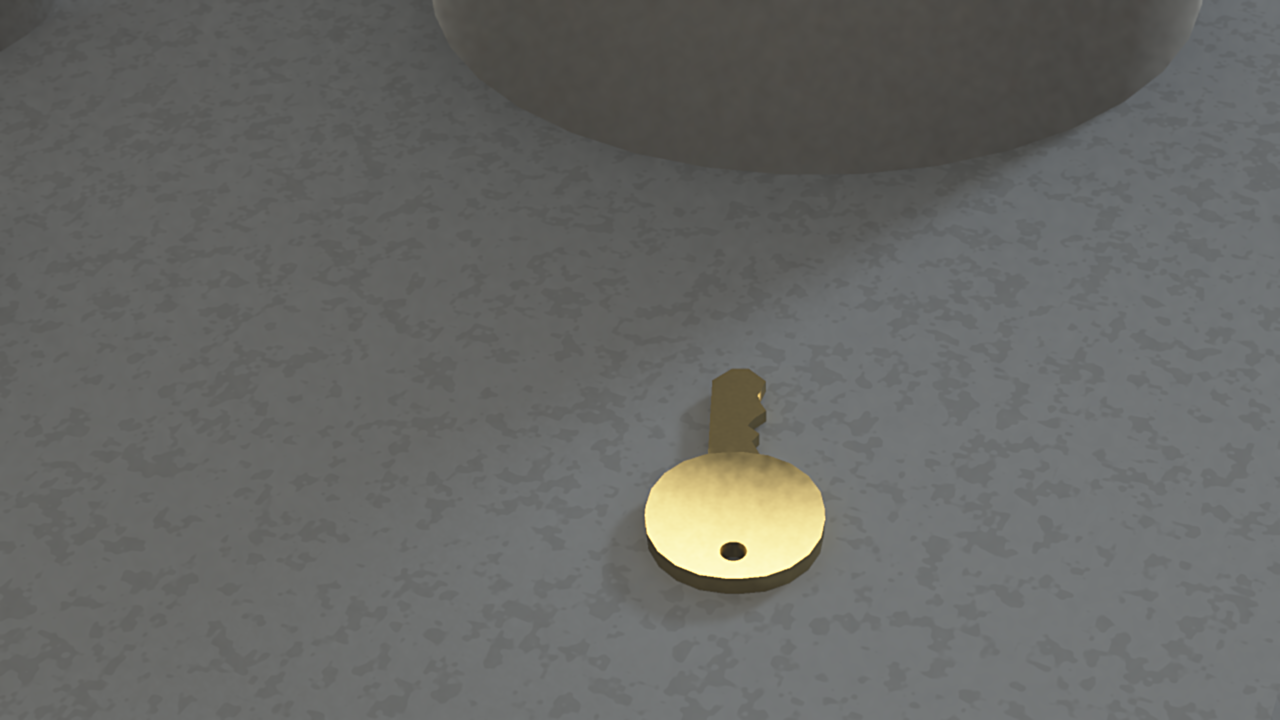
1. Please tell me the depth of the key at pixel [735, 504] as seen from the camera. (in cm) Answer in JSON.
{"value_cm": 27}
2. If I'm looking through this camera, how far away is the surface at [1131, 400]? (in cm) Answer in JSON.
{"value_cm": 29}
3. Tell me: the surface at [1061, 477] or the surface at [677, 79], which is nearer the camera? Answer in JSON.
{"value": "surface at [1061, 477]"}
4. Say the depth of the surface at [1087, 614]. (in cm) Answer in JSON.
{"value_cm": 26}
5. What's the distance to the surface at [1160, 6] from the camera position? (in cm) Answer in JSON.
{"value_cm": 35}
